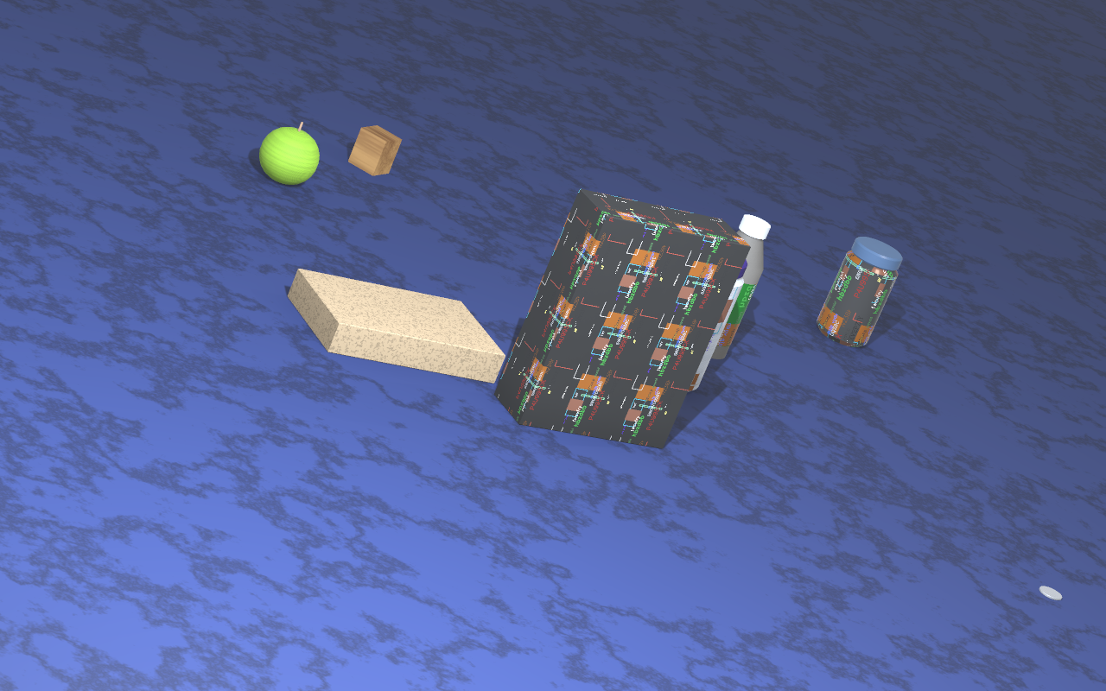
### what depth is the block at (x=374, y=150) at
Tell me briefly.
Roughly 3.66m.

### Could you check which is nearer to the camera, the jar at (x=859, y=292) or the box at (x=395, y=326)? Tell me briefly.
The closer one is the box.

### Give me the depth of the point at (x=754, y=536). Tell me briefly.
That's 3.14m.

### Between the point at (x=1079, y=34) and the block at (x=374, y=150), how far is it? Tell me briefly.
Estimated: 2.42m.

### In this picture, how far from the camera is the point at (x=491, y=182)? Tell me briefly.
That's 3.81m.

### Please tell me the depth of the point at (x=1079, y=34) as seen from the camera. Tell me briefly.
Roughly 5.81m from the viewpoint.

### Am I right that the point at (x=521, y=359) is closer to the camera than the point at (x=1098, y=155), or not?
Yes

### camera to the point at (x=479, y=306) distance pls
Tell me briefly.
3.42m, roughly.

